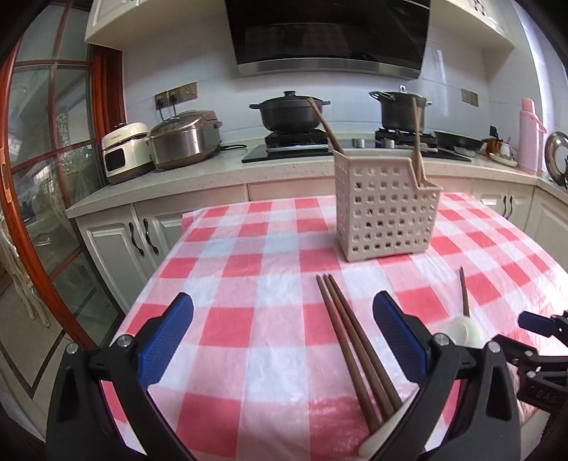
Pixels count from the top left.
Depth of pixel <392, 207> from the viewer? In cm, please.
It's about 26.2 cm away.
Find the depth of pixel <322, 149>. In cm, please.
Roughly 66.8 cm from the viewpoint.
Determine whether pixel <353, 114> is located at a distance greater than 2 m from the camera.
no
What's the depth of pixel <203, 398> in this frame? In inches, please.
About 5.7 in from the camera.
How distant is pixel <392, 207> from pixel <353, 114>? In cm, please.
~93.0 cm
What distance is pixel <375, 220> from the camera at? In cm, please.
26.8 cm, roughly.
